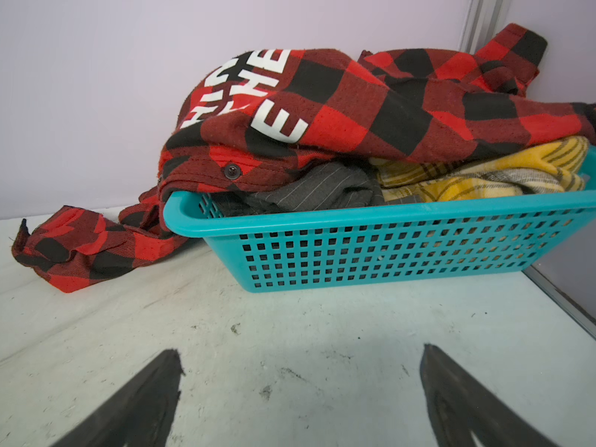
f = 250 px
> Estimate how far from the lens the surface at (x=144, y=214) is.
28.7 cm
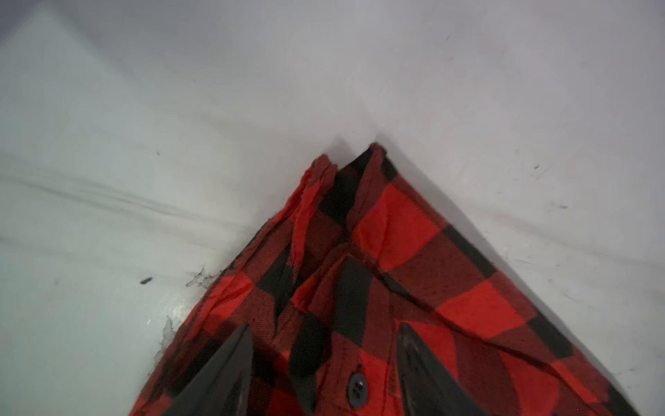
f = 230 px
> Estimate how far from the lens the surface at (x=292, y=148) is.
14.8 cm
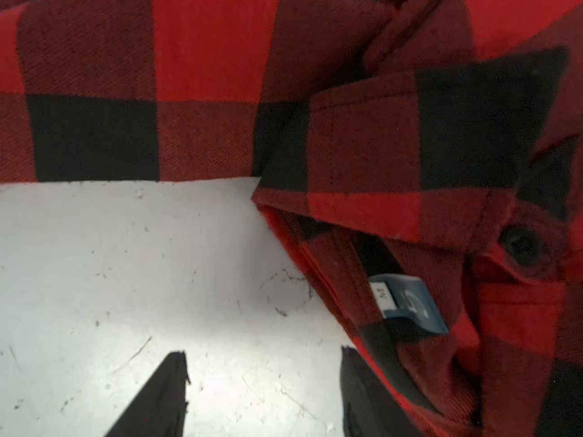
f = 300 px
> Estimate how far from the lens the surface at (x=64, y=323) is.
13.1 cm
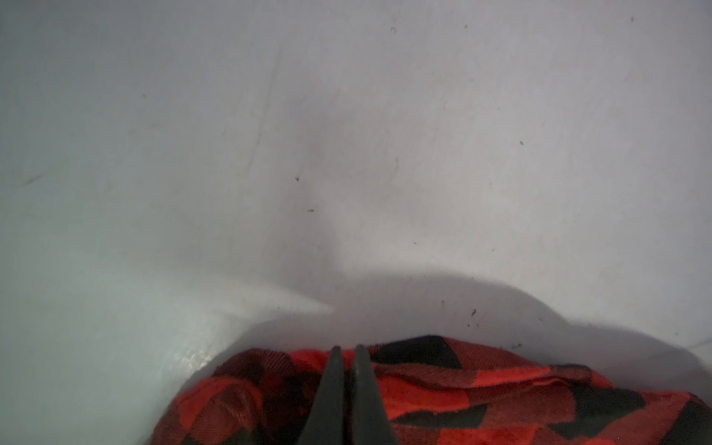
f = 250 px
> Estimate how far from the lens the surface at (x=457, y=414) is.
11.0 cm
